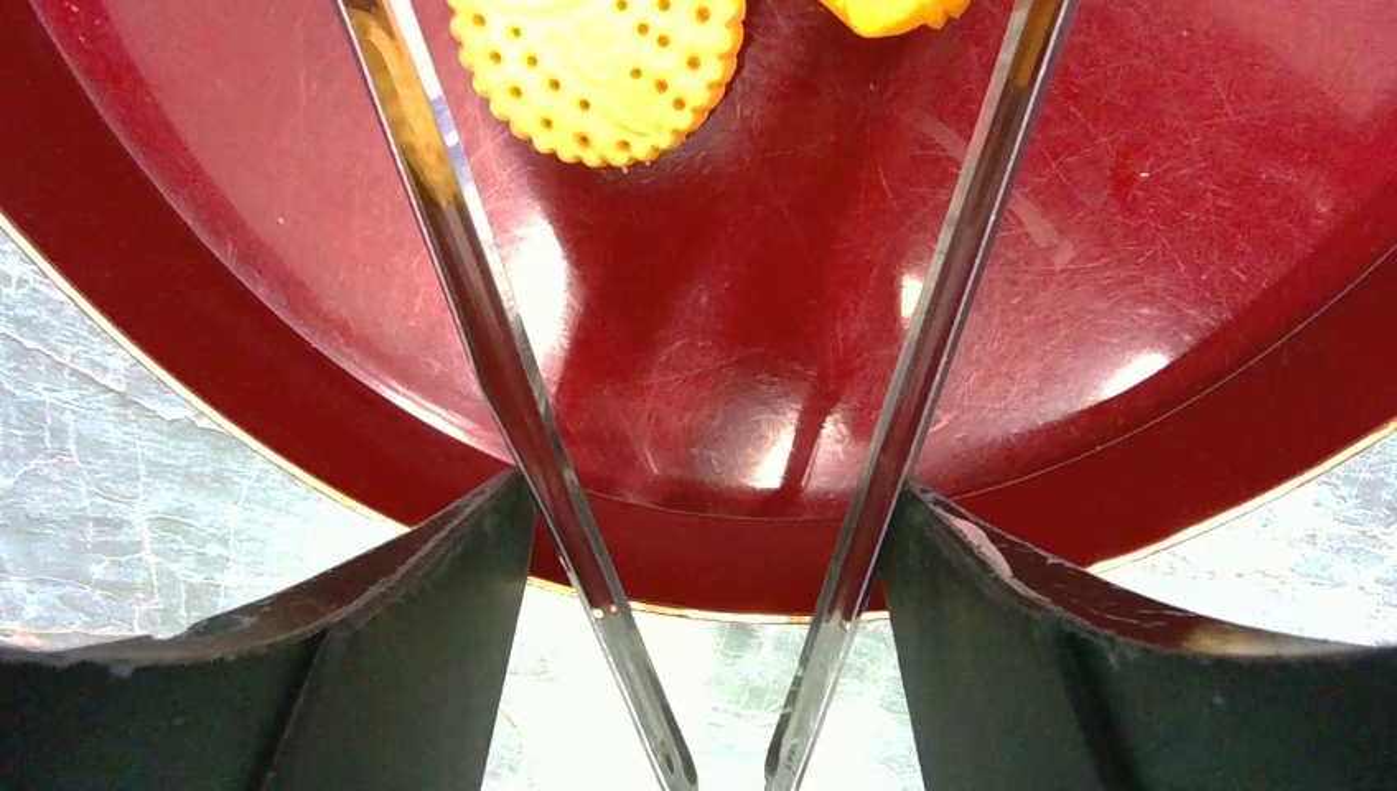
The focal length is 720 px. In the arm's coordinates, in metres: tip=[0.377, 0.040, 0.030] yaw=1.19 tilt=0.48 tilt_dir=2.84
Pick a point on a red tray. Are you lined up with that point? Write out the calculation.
Red tray: pixel (1177, 363)
Where the gripper would land: (703, 454)
Gap right in the image ≈ 0.099 m
Gap up in the image ≈ 0.024 m
Image right, in the arm's axes = (cos(yaw), sin(yaw)) = (cos(1.19), sin(1.19)) = (0.372, 0.928)
Image up, in the arm's axes = (-sin(yaw), cos(yaw)) = (-0.928, 0.372)
Move = gap right · image right + gap up · image up = 0.099 · (0.372, 0.928) + 0.024 · (-0.928, 0.372) = (0.015, 0.101) m
Goal = tip + move = (0.377, 0.040) + (0.015, 0.101) = (0.392, 0.141) m
Distance to move = √(0.015² + 0.101²) = 0.102 m
Lined up (within 0.02 m)? 0.102 ≥ 0.02, so no
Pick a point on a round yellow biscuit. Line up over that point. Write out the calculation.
Round yellow biscuit: pixel (598, 73)
Where the gripper would land: (703, 454)
Gap right in the image ≈ -0.015 m
Gap up in the image ≈ 0.079 m
Image right, in the arm's axes = (cos(yaw), sin(yaw)) = (cos(1.19), sin(1.19)) = (0.372, 0.928)
Image up, in the arm's axes = (-sin(yaw), cos(yaw)) = (-0.928, 0.372)
Move = gap right · image right + gap up · image up = -0.015 · (0.372, 0.928) + 0.079 · (-0.928, 0.372) = (-0.079, 0.015) m
Goal = tip + move = (0.377, 0.040) + (-0.079, 0.015) = (0.298, 0.055) m
Distance to move = √((-0.079)² + 0.015²) = 0.080 m
Already lined up (within 0.02 m)? 0.080 ≥ 0.02, so no
